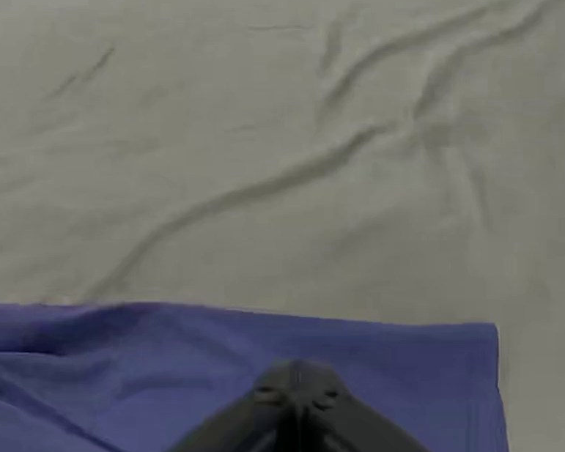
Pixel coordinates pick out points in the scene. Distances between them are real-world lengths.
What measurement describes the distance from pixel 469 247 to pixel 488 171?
8.5 cm

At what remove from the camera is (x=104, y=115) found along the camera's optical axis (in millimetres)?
439

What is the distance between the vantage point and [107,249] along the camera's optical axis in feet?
1.069

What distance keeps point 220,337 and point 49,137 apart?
33.2 centimetres

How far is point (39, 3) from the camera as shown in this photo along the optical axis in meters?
0.764

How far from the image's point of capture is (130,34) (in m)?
0.562

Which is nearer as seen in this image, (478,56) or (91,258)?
(91,258)

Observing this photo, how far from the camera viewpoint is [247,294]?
29.1cm

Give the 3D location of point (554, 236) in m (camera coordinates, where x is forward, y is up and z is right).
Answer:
(0.284, -0.012, 0.214)

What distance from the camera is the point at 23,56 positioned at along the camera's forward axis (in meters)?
0.589

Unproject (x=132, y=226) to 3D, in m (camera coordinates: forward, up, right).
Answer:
(0.338, -0.001, -0.127)

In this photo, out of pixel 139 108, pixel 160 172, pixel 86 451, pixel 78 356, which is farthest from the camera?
pixel 139 108

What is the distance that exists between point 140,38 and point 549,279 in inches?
23.12

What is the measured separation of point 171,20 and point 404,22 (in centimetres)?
34.4

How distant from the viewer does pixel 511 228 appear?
0.295 metres

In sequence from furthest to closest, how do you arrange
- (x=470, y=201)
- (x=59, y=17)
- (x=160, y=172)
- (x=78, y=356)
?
1. (x=59, y=17)
2. (x=160, y=172)
3. (x=470, y=201)
4. (x=78, y=356)

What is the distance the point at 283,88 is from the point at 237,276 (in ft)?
0.740

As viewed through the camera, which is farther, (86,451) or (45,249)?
(45,249)

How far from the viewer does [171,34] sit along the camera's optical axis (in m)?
0.542

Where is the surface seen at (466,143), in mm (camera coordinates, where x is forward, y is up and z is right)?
(352, 74, 168)

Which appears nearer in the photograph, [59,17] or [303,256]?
[303,256]

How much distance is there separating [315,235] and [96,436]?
0.203 metres

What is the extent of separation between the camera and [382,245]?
0.302 m
